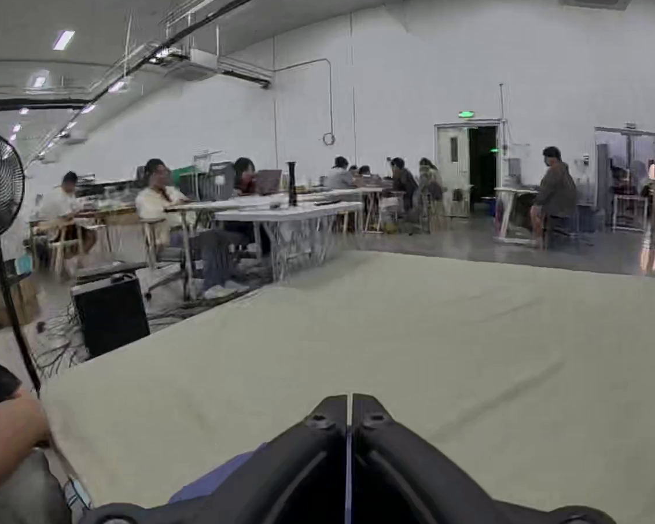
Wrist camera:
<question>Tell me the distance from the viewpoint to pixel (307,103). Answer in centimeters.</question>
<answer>798.7 cm</answer>
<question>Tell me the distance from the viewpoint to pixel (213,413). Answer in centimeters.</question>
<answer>49.5 cm</answer>
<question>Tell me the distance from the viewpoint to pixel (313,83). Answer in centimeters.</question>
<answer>776.3 cm</answer>
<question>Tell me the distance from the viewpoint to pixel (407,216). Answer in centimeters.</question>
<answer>486.1 cm</answer>
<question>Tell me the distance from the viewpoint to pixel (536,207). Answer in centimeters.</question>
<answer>357.5 cm</answer>
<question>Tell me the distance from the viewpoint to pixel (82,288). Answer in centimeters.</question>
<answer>138.7 cm</answer>
